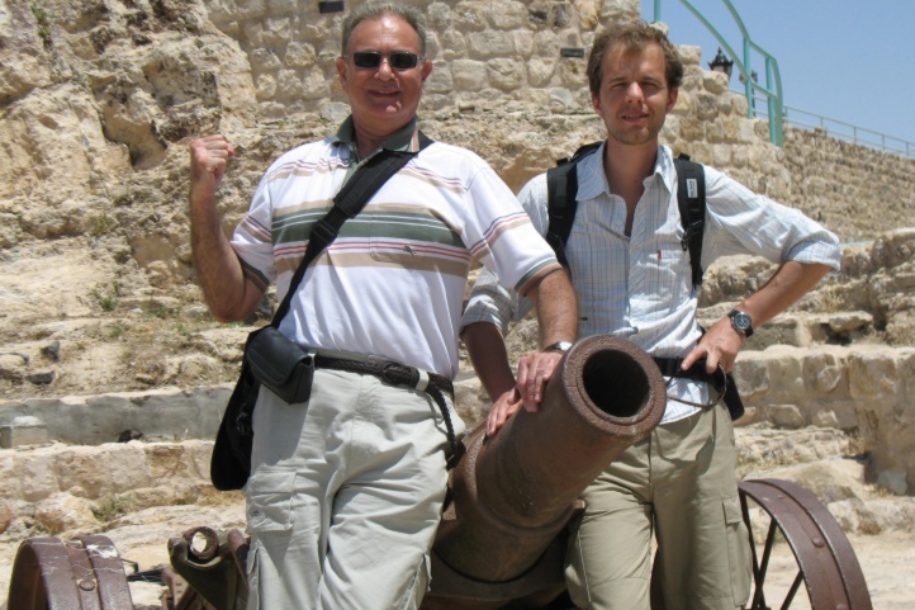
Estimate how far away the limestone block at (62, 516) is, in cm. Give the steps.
Edges: (34, 516), (92, 509)
True span ≈ 32.2 cm
Span in the image = √((92 − 34)² + (516 − 509)²) = 58 px
Focal length ≈ 1100 px
Depth = focal length × true span / span in the image = 1100 × 32.2 / 58 = 610.7 cm
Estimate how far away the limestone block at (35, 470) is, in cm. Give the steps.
Edges: (2, 478), (59, 478)
True span ≈ 32.0 cm
Span in the image = 59 − 2 = 57 px
Depth = focal length × true span / span in the image = 1100 × 32.0 / 57 = 617.5 cm
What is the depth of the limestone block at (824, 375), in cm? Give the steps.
Edges: (821, 350), (821, 394)
True span ≈ 28.3 cm
Span in the image = 394 − 350 = 44 px
Depth = focal length × true span / span in the image = 1100 × 28.3 / 44 = 707.5 cm
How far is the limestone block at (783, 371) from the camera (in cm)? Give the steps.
Edges: (783, 345), (783, 403)
True span ≈ 37.5 cm
Span in the image = 403 − 345 = 58 px
Depth = focal length × true span / span in the image = 1100 × 37.5 / 58 = 711.2 cm
